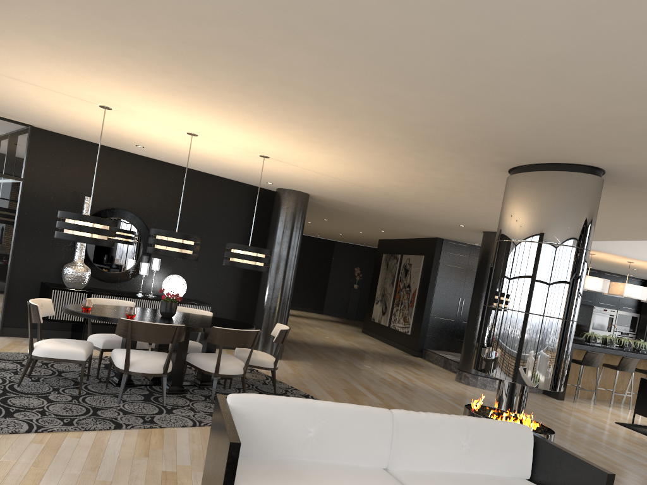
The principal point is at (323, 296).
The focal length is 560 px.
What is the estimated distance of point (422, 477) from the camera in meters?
3.12

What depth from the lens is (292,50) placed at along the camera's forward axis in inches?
124

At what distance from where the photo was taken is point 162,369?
5.31 meters

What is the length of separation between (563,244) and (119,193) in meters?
5.97

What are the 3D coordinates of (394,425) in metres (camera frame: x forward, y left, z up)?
(3.24, -0.41, -0.76)

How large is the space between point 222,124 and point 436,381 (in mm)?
6129

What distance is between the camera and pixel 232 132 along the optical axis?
5.52 metres

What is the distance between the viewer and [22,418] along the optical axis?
432 cm

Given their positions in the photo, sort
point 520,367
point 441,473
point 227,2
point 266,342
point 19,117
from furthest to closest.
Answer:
point 266,342 → point 19,117 → point 520,367 → point 441,473 → point 227,2

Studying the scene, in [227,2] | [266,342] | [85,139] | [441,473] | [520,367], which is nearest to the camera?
[227,2]

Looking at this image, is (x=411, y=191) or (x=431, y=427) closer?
(x=431, y=427)

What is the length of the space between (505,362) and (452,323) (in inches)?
320

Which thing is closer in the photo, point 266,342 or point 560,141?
point 560,141

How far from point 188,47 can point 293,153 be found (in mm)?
2681

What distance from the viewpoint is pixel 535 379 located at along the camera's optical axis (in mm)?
4556

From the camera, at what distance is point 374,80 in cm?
341

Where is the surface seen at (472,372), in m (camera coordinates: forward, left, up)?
(9.79, -2.62, -1.34)

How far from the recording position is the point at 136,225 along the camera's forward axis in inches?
317

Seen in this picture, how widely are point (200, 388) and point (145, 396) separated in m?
0.85

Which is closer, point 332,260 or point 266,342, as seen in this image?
point 266,342

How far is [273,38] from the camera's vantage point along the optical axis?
9.94ft

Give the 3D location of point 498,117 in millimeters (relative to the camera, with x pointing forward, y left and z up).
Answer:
(3693, -1161, 1180)

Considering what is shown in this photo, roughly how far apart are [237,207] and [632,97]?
676 centimetres
